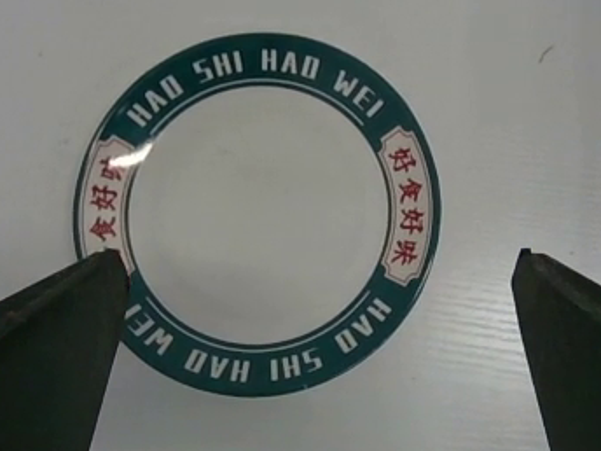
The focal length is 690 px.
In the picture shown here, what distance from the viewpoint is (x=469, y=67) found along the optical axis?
0.353 metres

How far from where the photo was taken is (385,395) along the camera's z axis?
33.3cm

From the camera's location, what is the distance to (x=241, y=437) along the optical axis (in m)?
0.337

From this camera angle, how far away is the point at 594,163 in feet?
1.114

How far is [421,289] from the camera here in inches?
13.03

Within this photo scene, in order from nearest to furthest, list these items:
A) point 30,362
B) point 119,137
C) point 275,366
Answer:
1. point 30,362
2. point 275,366
3. point 119,137

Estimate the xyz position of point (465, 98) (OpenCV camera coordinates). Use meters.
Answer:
(0.087, -0.066, 0.351)

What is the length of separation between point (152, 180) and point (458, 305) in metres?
0.166

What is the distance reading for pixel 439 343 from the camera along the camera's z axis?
1.097ft

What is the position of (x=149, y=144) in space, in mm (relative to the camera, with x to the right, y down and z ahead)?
(-77, -42, 357)

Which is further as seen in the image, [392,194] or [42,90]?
[42,90]

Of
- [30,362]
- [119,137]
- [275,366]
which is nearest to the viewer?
[30,362]

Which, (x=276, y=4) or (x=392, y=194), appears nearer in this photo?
(x=392, y=194)

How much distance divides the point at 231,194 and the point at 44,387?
9.54 inches

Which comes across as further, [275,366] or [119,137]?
[119,137]

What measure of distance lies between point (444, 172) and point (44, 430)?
266 millimetres

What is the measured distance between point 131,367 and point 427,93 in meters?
0.203

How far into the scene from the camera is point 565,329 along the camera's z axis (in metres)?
0.112

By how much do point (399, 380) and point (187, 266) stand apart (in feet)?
0.387

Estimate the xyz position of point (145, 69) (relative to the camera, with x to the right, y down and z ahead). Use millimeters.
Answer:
(-83, -84, 369)

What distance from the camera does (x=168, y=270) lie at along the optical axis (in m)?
0.348

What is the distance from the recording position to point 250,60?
0.356m

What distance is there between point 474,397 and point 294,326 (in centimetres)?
9.3
